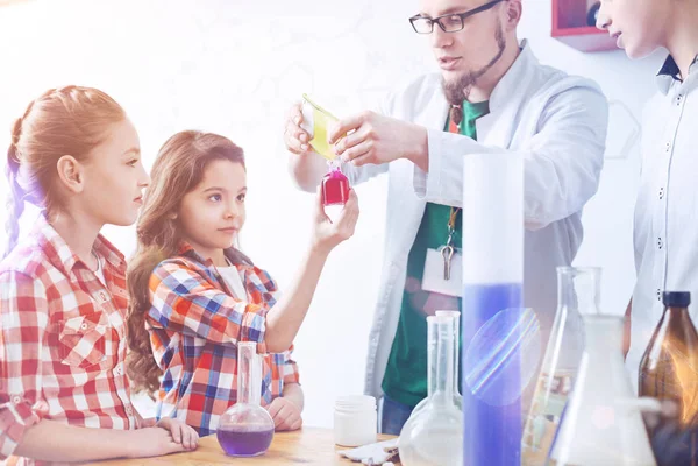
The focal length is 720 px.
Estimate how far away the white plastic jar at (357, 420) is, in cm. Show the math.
Endpoints: (355, 394), (355, 446)
Physical size ~ 7.6 cm
Apparent size = 446 - 394 = 52 px
Depth = focal length * physical size / apparent size = 720 * 7.6 / 52 = 105.2 cm
